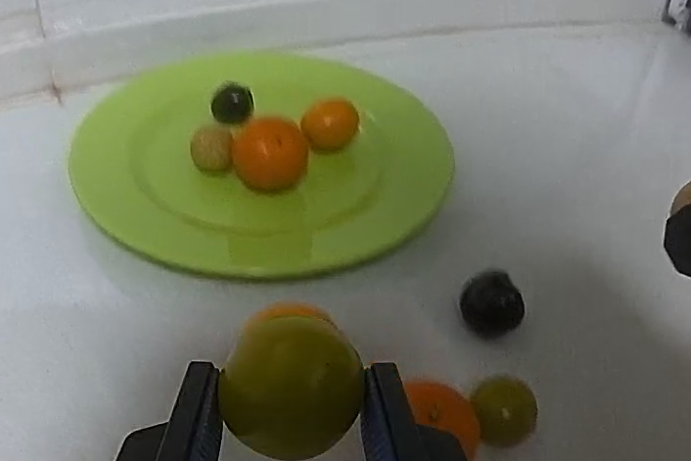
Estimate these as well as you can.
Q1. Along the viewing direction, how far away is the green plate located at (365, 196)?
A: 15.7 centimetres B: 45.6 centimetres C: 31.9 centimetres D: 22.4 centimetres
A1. C

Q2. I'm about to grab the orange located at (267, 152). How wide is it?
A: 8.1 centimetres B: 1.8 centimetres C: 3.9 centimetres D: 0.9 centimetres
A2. C

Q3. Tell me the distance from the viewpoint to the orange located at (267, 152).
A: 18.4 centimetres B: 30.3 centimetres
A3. B

